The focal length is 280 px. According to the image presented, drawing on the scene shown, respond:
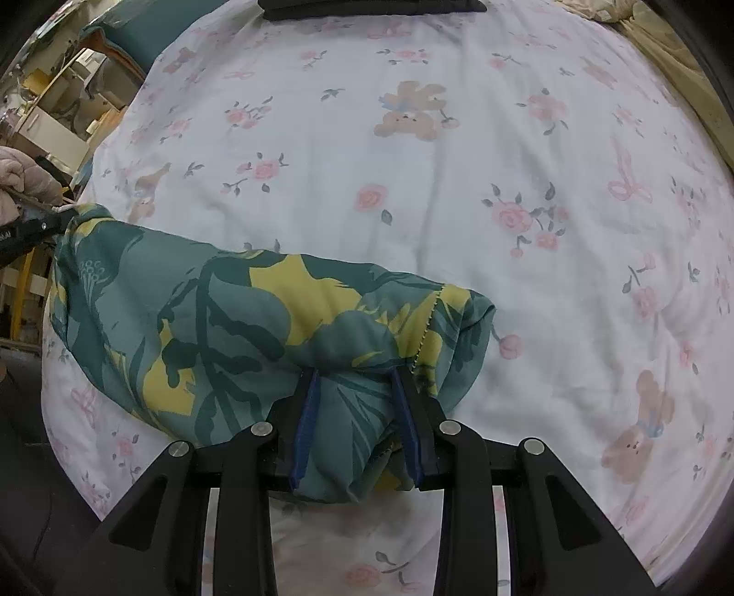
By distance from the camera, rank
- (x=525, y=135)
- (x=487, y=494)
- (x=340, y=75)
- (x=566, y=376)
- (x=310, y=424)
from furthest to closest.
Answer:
(x=340, y=75)
(x=525, y=135)
(x=566, y=376)
(x=310, y=424)
(x=487, y=494)

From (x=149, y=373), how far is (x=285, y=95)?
0.239 meters

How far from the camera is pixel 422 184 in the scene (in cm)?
15.2

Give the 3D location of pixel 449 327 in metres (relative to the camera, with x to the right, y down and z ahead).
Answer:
(0.037, 0.009, 0.107)

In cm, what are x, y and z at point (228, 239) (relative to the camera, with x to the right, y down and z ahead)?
(-8.3, -4.3, 16.7)

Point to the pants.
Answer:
(220, 330)

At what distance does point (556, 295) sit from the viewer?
123mm

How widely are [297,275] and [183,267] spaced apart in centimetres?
5.7

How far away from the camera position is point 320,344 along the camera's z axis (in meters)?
0.104

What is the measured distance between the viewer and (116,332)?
11.2 cm

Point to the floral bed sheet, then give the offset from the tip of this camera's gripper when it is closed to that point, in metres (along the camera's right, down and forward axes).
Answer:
(458, 183), offset (0.060, -0.109, 0.019)

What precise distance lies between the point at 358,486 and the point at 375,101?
24.5 centimetres

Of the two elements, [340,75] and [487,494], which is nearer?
[487,494]

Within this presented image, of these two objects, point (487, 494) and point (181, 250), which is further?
point (181, 250)

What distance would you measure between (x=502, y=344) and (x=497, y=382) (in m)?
0.019

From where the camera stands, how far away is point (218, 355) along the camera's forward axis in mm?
108

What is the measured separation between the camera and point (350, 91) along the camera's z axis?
0.182m

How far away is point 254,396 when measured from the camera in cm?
11.2

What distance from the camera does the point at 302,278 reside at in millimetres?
110
